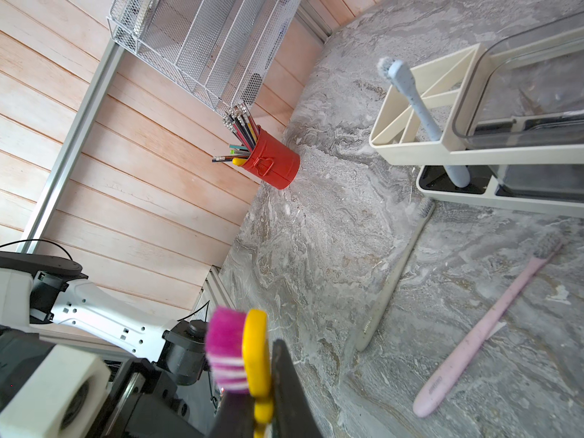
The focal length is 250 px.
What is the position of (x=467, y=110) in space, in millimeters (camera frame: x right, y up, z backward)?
(132, 77, -201)

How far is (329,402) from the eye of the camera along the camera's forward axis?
12.28 inches

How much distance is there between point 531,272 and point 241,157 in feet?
1.58

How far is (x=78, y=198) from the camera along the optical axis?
523 millimetres

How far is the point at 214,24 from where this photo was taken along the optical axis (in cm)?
54.4

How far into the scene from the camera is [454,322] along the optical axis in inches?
9.90

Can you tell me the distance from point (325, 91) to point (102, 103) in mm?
520

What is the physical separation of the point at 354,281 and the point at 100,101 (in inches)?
24.55

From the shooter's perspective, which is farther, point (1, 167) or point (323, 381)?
point (1, 167)

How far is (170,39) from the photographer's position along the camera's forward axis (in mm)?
505

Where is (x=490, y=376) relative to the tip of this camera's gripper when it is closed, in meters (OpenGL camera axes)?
(0.171, -0.071, -0.126)

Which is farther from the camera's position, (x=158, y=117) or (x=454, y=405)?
(x=158, y=117)

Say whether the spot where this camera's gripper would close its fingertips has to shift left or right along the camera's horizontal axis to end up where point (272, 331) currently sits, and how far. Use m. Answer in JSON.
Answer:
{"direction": "left", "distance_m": 0.028}

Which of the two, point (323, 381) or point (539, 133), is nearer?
point (539, 133)

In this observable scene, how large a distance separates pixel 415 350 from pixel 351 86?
17.99 inches

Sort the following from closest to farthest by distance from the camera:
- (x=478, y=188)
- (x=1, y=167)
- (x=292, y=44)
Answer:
1. (x=478, y=188)
2. (x=1, y=167)
3. (x=292, y=44)

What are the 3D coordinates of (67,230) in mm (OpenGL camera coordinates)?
(-534, -27, -526)

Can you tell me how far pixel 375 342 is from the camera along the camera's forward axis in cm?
29.9

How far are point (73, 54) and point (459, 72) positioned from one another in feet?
2.29

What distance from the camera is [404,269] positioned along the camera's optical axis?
0.999 ft

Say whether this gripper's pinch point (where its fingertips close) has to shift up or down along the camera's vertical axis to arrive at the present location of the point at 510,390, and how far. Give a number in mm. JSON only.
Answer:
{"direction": "down", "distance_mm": 74}

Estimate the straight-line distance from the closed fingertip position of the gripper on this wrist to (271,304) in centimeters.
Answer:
38.5

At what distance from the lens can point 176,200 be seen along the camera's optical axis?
634 millimetres

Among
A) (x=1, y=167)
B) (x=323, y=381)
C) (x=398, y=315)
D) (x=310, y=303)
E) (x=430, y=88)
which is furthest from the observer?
(x=1, y=167)

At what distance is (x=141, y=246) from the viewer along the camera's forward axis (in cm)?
61.4

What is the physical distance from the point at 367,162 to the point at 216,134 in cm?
42.7

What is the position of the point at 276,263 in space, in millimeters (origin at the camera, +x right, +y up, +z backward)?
(-36, -85, -499)
